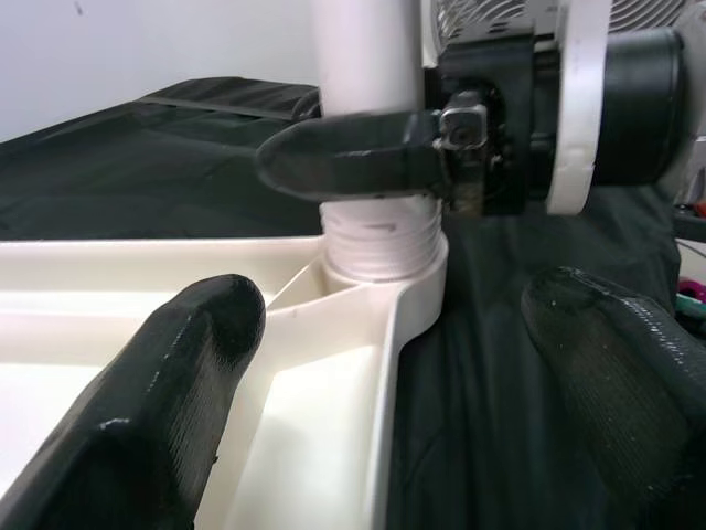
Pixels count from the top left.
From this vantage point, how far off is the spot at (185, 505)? Roughly 6.3 centimetres.
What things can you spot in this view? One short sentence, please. There are black gripper fingers, a white plastic tray with a round post at its corner, black fabric and part of a fan-like grille.
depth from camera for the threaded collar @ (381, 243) Roughly 18.0 centimetres.
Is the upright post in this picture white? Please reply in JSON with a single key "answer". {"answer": "yes"}
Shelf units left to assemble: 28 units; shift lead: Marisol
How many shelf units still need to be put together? 28 units
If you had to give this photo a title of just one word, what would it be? Gripper
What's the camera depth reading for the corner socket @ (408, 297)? Roughly 18.6 centimetres.
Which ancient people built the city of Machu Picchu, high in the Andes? Machu Picchu was built by the Inca in the 15th century.
